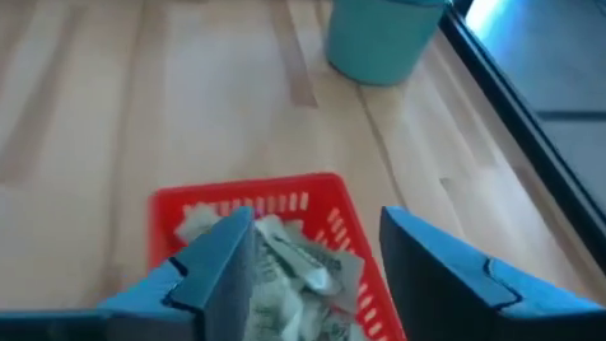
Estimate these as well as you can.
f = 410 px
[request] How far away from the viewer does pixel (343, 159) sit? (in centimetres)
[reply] ~34.2 centimetres.
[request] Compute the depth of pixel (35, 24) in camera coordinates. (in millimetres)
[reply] ~385 millimetres.
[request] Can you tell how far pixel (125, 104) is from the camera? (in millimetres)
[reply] ~338 millimetres.
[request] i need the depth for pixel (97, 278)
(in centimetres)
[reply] ~24.6 centimetres.
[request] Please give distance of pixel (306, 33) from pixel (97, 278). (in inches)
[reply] ~12.8 inches.
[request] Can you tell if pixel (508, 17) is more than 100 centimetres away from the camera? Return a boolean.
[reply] True
